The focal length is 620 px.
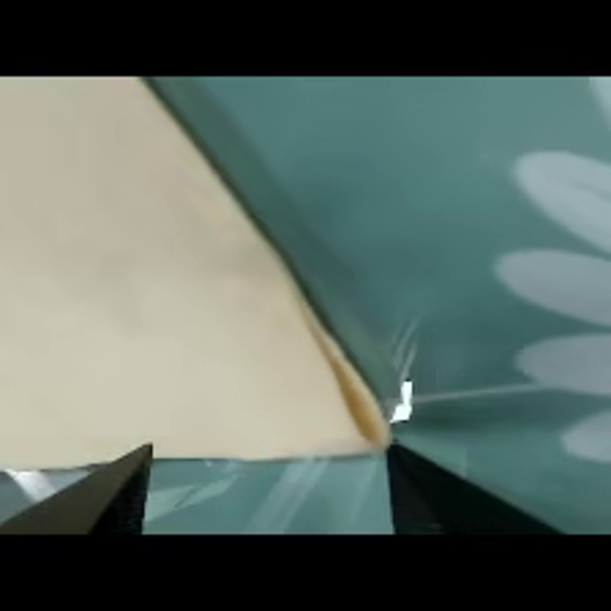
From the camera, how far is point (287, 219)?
6.10 inches

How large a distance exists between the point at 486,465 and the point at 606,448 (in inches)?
1.21

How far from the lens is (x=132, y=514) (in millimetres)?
173

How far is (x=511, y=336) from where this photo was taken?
144 mm

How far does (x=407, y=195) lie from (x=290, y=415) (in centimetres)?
8.6

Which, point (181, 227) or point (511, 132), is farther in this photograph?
point (181, 227)

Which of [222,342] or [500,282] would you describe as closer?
[500,282]

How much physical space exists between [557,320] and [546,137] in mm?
41

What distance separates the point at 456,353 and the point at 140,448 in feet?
0.314

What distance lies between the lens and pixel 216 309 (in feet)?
0.611

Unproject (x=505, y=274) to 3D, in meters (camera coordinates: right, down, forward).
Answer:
(0.052, -0.014, 0.136)

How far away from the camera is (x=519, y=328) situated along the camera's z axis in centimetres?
14.2

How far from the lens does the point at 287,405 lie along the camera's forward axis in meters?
0.195

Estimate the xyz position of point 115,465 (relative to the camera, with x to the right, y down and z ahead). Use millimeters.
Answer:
(-42, 35, 175)

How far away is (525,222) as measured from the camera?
128 millimetres

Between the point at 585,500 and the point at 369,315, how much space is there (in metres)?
0.074

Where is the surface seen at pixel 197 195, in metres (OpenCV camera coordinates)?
(-0.018, -0.038, 0.164)

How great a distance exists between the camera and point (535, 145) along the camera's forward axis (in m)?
0.118

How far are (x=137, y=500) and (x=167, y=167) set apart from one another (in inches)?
3.63

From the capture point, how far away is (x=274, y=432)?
20.6 cm
